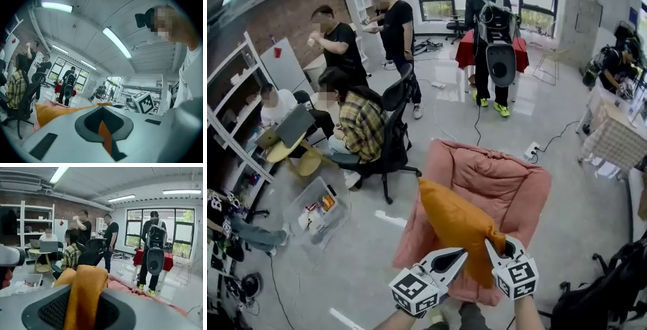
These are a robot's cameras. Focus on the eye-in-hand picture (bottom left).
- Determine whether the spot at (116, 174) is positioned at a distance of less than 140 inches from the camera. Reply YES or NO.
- YES
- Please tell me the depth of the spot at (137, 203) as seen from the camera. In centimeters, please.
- Roughly 420.5 centimeters from the viewpoint.
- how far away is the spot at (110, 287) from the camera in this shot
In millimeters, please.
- 568 millimeters.
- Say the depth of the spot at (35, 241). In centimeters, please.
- Close to 142.9 centimeters.
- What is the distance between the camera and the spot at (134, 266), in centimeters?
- Its depth is about 215.4 centimeters.
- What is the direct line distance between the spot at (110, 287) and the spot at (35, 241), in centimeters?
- ~171.6 centimeters
